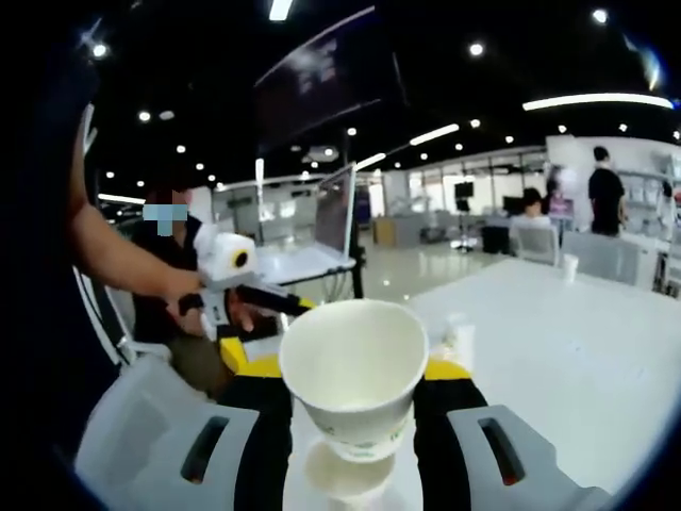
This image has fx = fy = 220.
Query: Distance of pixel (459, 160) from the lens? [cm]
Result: The depth is 486.3 cm.
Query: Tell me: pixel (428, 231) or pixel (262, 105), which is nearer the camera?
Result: That's pixel (262, 105).
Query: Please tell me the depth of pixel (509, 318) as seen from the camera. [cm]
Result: It's about 44.4 cm away.
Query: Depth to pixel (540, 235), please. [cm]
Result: I'd estimate 145.0 cm.
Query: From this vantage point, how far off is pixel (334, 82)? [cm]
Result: Its depth is about 45.4 cm.
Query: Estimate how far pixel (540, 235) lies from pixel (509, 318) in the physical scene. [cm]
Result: roughly 165.5 cm
